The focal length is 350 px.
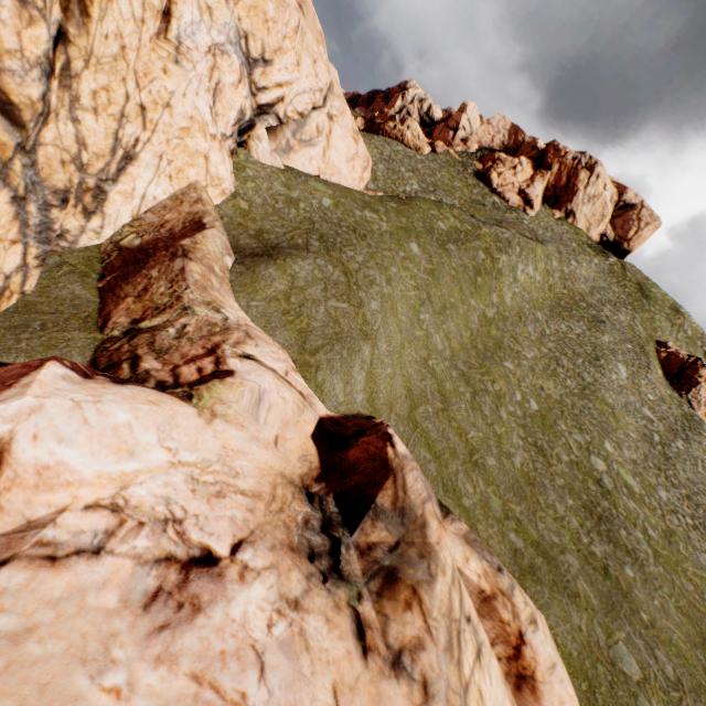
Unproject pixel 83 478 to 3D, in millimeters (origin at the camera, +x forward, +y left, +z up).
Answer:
(6465, 4940, -2293)

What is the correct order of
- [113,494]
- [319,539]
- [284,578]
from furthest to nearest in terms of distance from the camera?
[319,539]
[284,578]
[113,494]

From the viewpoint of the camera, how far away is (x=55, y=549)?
18.5ft

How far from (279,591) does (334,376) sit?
8852mm

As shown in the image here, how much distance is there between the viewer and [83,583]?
5719 mm

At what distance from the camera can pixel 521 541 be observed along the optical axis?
16.7 metres

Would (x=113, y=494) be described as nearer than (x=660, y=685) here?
Yes

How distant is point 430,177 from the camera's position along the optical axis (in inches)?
2133

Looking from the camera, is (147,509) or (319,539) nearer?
(147,509)

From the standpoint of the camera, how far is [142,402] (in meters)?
8.30

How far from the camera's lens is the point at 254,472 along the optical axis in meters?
9.90

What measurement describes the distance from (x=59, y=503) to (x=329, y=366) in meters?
10.3

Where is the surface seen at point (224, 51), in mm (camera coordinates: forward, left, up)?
(18094, 6587, 15465)

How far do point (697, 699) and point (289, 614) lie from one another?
1909 cm

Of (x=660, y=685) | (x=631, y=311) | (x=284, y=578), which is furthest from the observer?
(x=631, y=311)

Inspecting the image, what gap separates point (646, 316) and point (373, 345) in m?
59.4

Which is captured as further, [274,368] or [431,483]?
[431,483]

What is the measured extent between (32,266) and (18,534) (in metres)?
9.66

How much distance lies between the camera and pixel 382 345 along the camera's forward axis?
18.0 meters

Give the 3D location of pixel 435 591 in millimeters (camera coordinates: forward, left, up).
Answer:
(9297, -2164, -6290)

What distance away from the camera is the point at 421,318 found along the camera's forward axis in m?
22.6

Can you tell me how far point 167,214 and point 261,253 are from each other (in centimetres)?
437

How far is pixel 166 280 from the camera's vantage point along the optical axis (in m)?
12.6
